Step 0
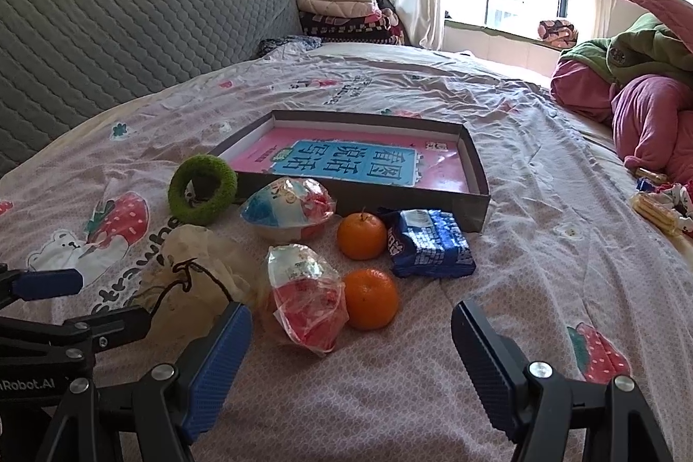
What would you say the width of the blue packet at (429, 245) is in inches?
2.3 in
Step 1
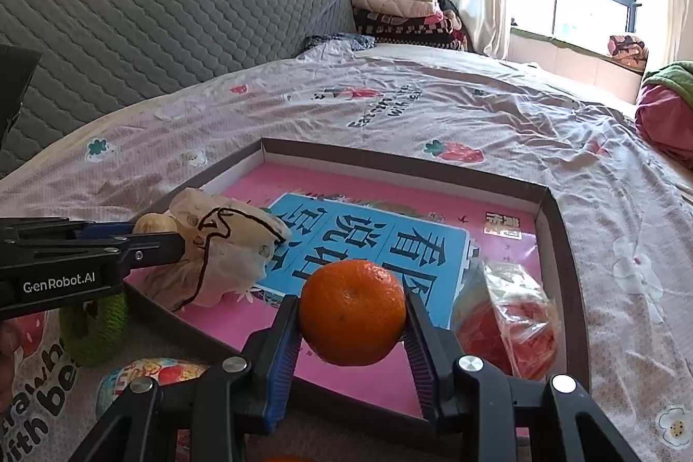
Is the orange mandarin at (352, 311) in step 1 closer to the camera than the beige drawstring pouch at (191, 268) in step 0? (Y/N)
Y
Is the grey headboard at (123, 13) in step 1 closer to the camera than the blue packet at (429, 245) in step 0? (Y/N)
N
